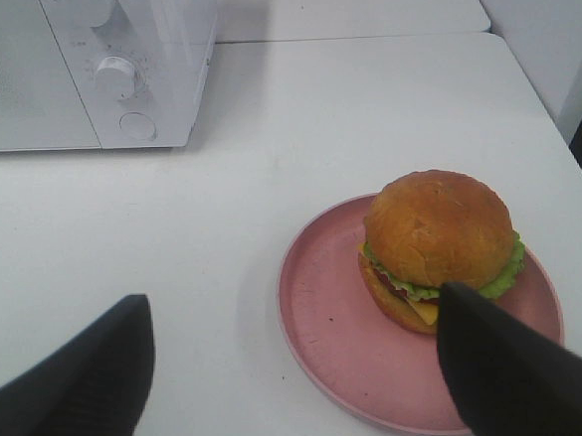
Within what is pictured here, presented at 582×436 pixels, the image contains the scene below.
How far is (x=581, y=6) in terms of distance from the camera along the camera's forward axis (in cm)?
48.2

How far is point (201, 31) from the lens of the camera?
1.875 ft

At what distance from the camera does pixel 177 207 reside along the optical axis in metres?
0.486

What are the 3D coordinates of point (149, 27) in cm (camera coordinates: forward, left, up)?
(41.8, 12.0, 16.3)

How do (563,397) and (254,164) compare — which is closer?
(563,397)

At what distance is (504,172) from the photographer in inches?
20.35

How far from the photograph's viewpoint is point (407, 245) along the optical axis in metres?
0.340

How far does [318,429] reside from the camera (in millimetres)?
353

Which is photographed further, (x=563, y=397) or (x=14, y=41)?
(x=14, y=41)

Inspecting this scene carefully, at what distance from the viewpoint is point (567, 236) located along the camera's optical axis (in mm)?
464

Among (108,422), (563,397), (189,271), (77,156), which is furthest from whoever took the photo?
(77,156)

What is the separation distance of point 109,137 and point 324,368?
316 millimetres

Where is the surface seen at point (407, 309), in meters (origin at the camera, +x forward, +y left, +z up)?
(0.374, -0.086, -0.068)

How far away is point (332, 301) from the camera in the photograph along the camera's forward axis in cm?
41.4

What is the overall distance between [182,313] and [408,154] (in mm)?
287

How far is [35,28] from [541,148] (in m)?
0.512

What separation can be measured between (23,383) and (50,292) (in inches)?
15.38

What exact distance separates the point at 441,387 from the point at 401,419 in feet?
0.120

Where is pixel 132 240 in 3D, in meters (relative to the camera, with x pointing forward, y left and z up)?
(0.459, 0.145, -0.021)

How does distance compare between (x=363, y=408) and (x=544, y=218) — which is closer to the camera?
(x=363, y=408)

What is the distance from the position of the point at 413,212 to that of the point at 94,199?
317 millimetres

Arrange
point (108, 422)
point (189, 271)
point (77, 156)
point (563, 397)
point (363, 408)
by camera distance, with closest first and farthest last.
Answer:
1. point (563, 397)
2. point (108, 422)
3. point (363, 408)
4. point (189, 271)
5. point (77, 156)

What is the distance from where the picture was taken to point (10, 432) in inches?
2.78
